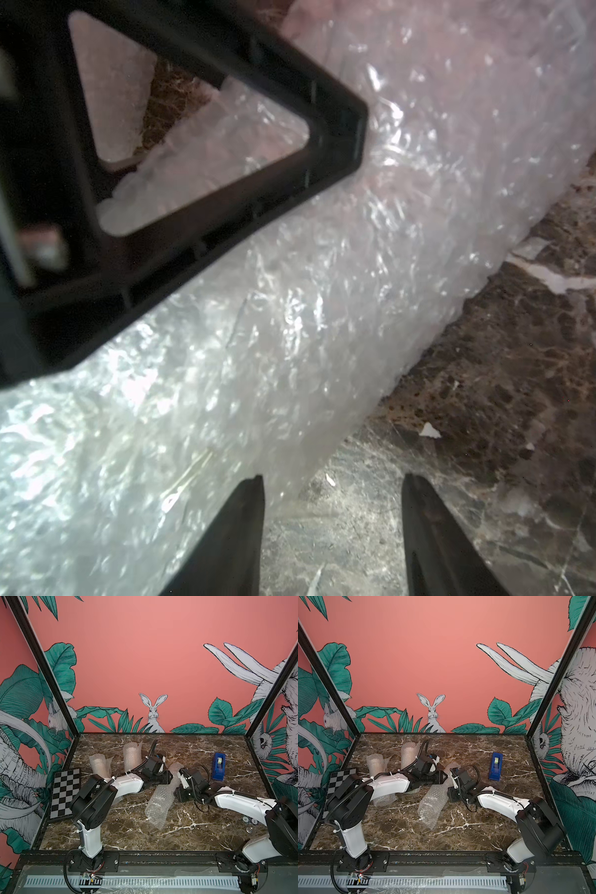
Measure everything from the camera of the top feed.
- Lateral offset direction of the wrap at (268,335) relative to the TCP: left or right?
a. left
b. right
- a
